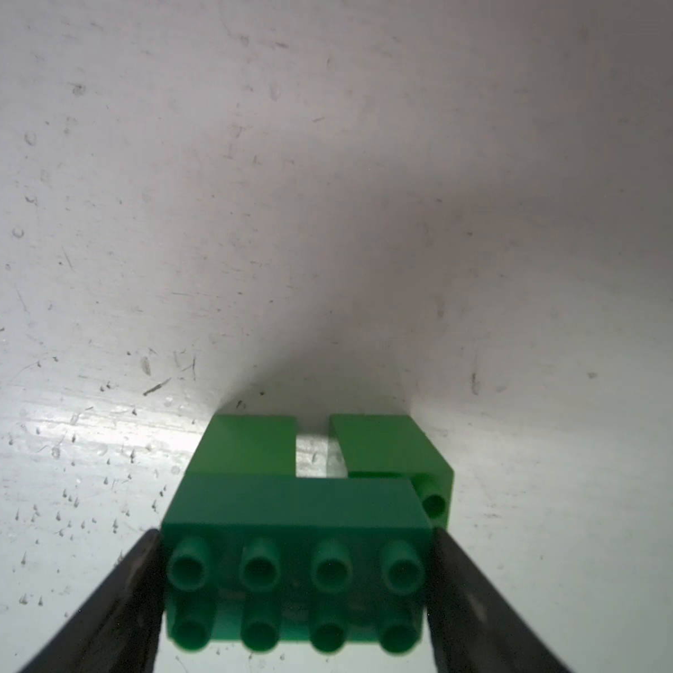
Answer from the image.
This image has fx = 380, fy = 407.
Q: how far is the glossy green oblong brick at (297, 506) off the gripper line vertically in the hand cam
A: 0.015 m up
